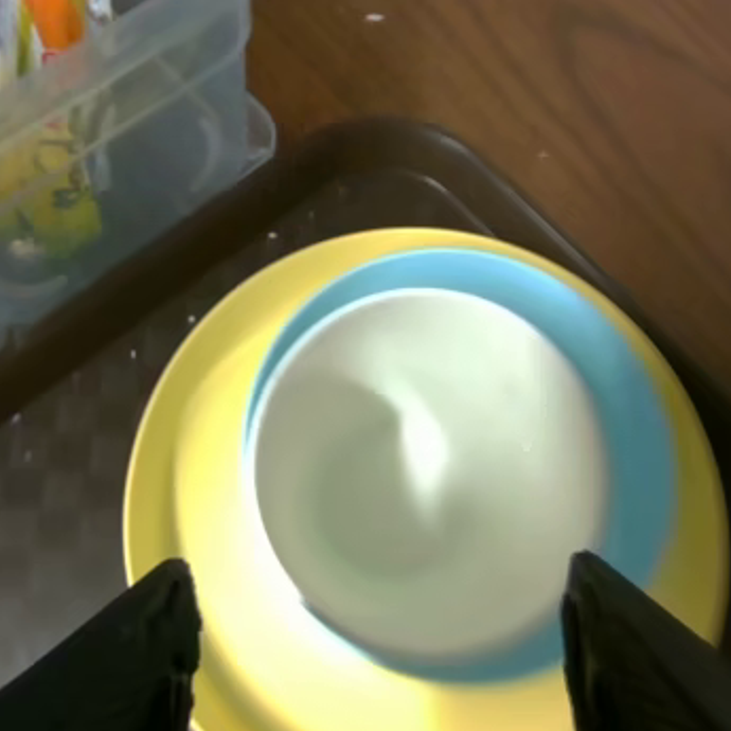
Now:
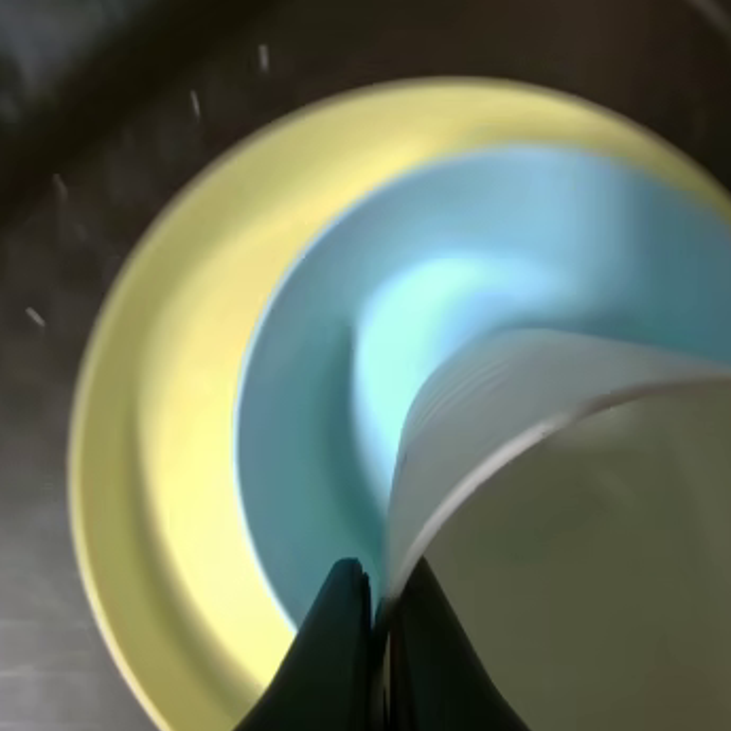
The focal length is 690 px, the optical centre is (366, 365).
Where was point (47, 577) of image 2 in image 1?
out of view
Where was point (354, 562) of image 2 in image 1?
on the gripper
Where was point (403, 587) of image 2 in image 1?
on the gripper
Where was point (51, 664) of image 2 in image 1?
out of view
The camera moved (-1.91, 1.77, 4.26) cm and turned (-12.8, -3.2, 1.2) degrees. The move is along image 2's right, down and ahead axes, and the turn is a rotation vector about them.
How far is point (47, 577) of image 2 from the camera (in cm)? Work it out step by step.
Same point in image 1: out of view, so can't triangulate
Estimated depth ≈ 17.7 cm
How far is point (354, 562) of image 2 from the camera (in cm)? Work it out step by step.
Same point in image 1: it moves with the camera, so can't triangulate
Estimated depth ≈ 9.1 cm
